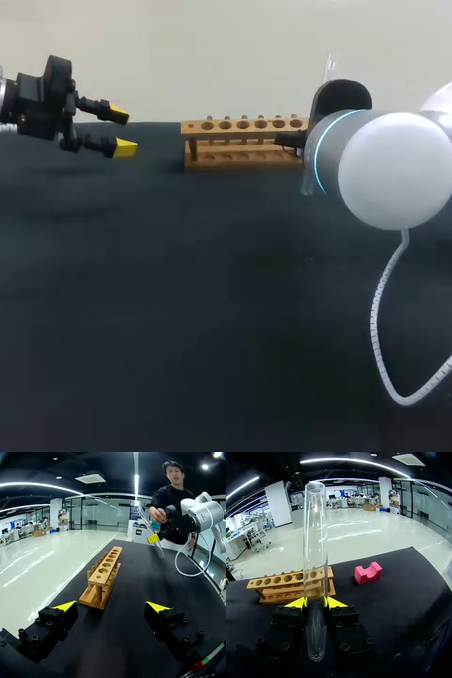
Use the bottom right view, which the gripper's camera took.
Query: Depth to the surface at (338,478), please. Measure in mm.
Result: 4441
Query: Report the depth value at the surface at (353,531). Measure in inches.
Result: 110.2
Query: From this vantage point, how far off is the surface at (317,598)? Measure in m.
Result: 0.092
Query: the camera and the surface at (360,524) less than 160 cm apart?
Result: No.
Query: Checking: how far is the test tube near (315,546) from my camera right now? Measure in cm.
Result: 8.8
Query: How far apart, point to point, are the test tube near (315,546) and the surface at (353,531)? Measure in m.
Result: 2.911
